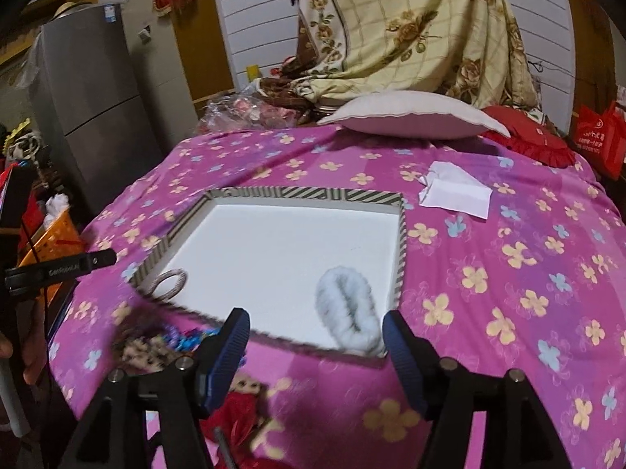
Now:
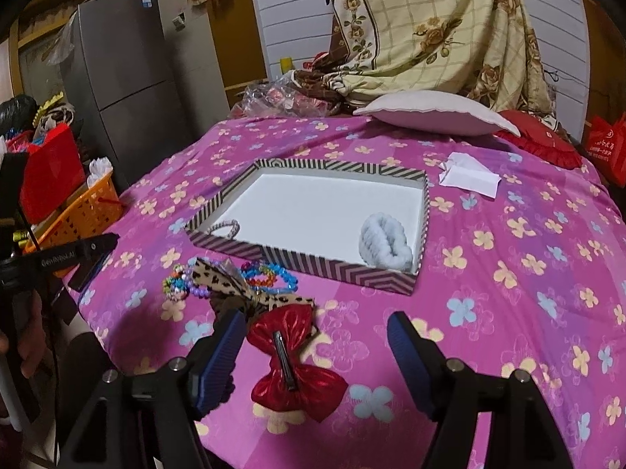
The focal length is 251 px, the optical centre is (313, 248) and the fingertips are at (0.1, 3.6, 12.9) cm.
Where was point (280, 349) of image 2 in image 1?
[222, 448]
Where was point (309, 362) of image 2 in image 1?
[260, 453]
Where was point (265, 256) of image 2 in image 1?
[206, 324]
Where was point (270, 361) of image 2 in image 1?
[216, 453]
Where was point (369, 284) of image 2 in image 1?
[328, 358]
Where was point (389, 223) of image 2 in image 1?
[351, 281]
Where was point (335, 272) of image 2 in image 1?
[286, 347]
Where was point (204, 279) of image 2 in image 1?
[138, 361]
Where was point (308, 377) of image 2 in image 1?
out of view
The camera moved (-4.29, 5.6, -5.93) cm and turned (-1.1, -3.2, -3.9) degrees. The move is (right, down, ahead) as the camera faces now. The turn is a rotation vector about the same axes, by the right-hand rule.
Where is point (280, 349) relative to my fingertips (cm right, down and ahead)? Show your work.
Same point in image 1: (222, 448)
Lens distortion: too large to triangulate
Estimated depth ≈ 20.2 cm
Right of the camera ≈ -2.9 cm
Down from the camera ≈ 8.8 cm
From the fingertips = (right, down, depth) - fingertips = (-2.9, 8.8, 20.2) - (0.1, 3.6, 12.9) = (-3.0, 5.2, 7.3) cm
If I closed now, would that point be between the fingertips? no
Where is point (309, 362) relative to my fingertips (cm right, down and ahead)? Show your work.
Same point in image 1: (260, 453)
Lens distortion: too large to triangulate
Estimated depth ≈ 21.9 cm
Right of the camera ≈ -0.4 cm
Down from the camera ≈ 10.8 cm
From the fingertips = (right, down, depth) - fingertips = (-0.4, 10.8, 21.9) - (0.1, 3.6, 12.9) = (-0.5, 7.2, 9.0) cm
If I closed now, would that point be between the fingertips? no
